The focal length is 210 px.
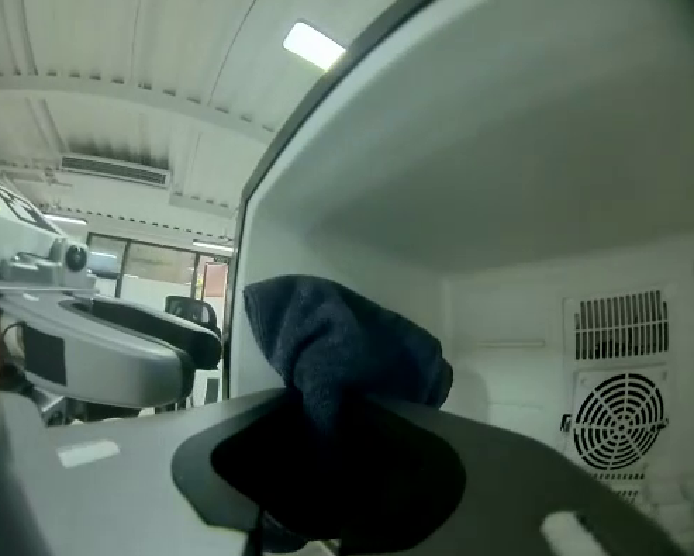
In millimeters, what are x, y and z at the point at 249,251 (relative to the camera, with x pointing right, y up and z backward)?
(-49, 14, -101)

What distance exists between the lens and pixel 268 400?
7.6 cm

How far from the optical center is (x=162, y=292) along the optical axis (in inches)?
133.63

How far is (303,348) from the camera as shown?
3.73 inches

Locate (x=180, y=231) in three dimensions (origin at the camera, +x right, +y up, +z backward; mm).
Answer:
(-3456, 1019, -3640)

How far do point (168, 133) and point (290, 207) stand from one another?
2.732m

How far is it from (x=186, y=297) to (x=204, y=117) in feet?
5.328

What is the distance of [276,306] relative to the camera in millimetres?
102

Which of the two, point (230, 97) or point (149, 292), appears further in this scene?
point (149, 292)

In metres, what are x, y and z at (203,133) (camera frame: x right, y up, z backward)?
(-1.426, 1.517, -1.649)

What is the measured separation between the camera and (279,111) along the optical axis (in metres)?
1.589

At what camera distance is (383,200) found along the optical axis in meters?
0.096

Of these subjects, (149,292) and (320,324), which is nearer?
(320,324)

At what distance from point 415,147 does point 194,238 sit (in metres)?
5.064

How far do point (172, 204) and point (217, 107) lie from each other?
1.911 metres

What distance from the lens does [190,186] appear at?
2.467 meters

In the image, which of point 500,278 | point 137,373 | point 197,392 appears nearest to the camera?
point 137,373

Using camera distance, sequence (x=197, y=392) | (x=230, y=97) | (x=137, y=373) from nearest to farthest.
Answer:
(x=137, y=373)
(x=197, y=392)
(x=230, y=97)

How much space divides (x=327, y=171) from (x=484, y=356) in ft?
0.690

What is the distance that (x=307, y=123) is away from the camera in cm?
6.2

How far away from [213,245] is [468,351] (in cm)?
496.9

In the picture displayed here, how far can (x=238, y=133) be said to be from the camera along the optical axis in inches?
62.37

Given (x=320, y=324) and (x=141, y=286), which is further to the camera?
(x=141, y=286)
